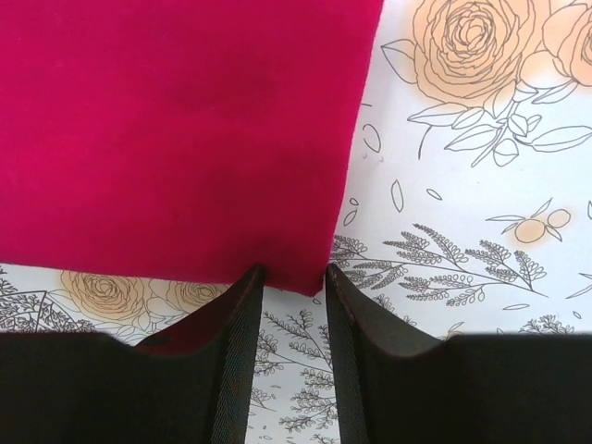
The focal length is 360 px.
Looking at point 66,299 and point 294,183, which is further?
point 66,299

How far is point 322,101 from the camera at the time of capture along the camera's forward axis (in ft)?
0.39

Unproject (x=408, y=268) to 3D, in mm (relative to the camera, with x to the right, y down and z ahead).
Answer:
(47, 18, 151)

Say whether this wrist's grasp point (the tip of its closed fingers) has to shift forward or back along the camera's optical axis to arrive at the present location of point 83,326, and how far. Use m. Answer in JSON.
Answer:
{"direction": "forward", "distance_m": 0.023}

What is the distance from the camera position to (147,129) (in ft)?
0.40

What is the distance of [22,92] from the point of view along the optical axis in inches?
4.61

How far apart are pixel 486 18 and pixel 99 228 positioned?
152mm

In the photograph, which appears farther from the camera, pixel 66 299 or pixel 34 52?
pixel 66 299

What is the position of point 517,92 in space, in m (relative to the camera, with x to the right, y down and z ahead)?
(0.073, -0.044, 0.118)

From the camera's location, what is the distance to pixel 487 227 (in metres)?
0.14

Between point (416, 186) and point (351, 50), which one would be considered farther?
point (416, 186)

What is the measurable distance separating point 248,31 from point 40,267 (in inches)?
5.25

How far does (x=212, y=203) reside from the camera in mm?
136

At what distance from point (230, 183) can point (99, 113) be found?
0.160 ft

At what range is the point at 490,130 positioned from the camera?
12.4cm

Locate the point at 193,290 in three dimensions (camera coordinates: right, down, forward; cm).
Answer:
(-4.5, 2.9, 16.0)

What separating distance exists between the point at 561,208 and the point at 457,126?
5.5cm

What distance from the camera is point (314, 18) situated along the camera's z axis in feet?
0.35

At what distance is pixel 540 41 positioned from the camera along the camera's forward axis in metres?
0.11

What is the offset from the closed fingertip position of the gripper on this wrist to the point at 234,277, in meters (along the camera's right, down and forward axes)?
(-0.025, 0.003, 0.004)

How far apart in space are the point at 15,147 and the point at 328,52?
0.368 ft

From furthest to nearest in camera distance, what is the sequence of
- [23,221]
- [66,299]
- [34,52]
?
[66,299], [23,221], [34,52]

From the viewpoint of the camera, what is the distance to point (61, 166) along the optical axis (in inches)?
5.06

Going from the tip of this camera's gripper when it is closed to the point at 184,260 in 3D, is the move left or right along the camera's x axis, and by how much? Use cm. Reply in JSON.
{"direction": "left", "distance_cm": 4.4}

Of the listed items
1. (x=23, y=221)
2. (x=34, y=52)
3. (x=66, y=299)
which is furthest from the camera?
(x=66, y=299)

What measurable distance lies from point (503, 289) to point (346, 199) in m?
0.08

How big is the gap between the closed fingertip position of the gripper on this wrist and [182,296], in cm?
5.2
